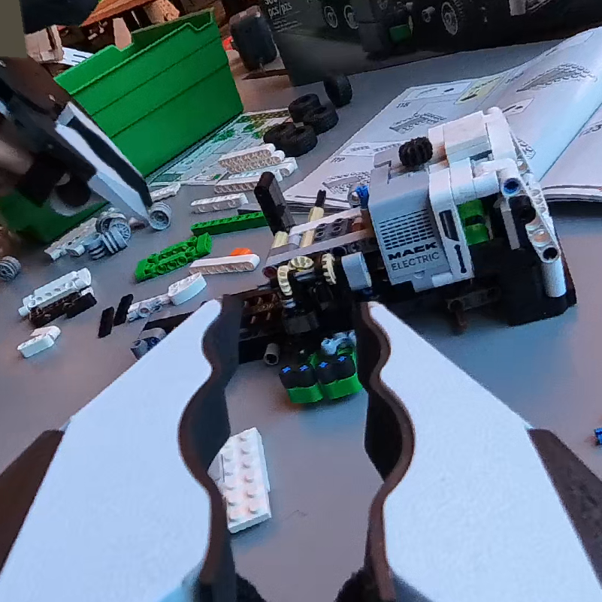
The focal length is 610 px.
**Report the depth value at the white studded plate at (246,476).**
227 millimetres

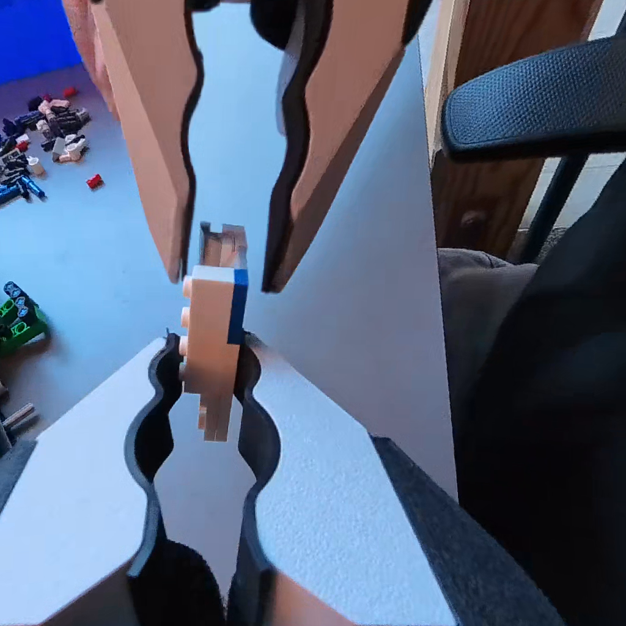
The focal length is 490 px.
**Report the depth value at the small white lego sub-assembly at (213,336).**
116 millimetres

